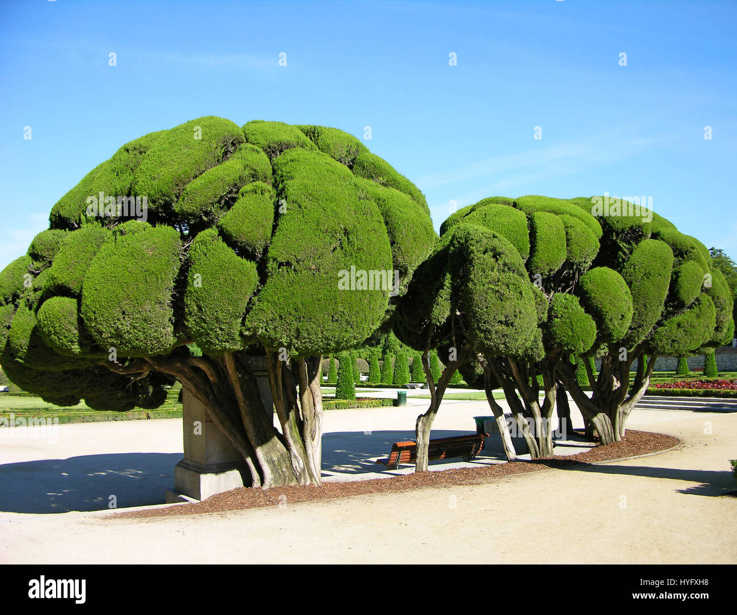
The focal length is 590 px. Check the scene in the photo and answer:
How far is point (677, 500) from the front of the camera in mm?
8766

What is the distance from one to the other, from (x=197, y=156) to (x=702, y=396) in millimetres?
26778

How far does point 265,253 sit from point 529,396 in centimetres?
781

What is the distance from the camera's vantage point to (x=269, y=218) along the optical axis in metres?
8.16

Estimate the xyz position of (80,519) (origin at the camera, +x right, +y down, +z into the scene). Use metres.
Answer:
(-4.19, 3.08, 8.56)

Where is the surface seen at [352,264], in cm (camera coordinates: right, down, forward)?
(-23, -60, 827)

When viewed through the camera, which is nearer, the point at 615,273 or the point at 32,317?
the point at 32,317

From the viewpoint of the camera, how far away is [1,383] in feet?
139

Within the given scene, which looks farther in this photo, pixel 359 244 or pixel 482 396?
pixel 482 396

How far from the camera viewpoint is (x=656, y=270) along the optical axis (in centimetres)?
1294

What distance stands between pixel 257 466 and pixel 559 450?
27.1ft

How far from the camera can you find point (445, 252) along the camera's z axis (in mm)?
10891

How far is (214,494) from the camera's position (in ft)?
32.4

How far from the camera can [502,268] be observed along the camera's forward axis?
33.0 ft

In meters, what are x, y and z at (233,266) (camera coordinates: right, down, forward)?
(-1.80, -0.54, 7.83)

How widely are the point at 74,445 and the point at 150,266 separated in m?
12.7

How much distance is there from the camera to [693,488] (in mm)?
9586

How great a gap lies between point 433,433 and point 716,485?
33.2 ft

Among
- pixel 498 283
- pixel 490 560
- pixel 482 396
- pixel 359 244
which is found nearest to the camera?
pixel 490 560

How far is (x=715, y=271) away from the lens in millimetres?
15297

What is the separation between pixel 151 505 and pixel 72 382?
258 cm

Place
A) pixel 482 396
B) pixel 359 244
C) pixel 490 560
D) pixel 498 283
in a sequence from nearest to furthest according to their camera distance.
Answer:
pixel 490 560 → pixel 359 244 → pixel 498 283 → pixel 482 396

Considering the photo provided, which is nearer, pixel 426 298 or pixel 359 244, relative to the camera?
pixel 359 244
